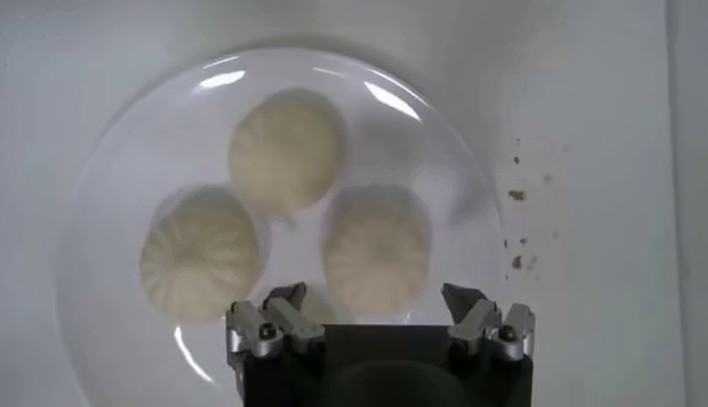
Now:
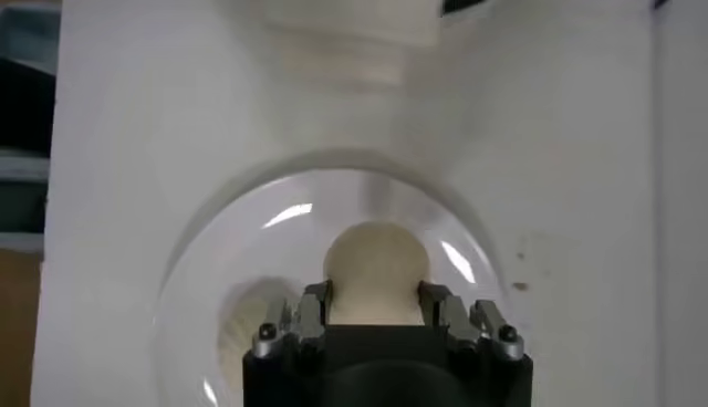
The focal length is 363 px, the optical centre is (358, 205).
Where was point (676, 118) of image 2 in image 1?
out of view
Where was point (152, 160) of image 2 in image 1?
[50, 53]
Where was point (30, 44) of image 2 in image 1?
out of view
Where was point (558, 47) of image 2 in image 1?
out of view
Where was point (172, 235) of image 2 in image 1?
[83, 148]
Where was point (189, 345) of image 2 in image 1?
[110, 285]
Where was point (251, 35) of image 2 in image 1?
out of view
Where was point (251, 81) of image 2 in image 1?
out of view
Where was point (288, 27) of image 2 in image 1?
out of view
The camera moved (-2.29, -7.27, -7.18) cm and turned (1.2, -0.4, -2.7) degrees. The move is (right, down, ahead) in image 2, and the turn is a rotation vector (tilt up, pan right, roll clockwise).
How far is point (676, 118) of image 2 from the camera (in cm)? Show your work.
Same point in image 1: out of view, so can't triangulate
Depth by eye ≈ 37.6 cm
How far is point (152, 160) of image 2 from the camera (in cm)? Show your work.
Same point in image 1: (50, 53)
Lens distortion: small
Without the rotation = (50, 53) rotated by (-1.2, 0.4, 2.7) degrees = (64, 49)
Disparity in y = 49 - 160 = -111 px
Pixels from centre = 49 - 205 = -156 px
Depth = (focal length * move down - pixels from centre * move ahead) / disparity = (363 * (-7.27) - (-156) * (-7.18)) / (-111) = (-2639.01 - 1120.08) / (-111) = -3759.09 / (-111) = 33.9 cm
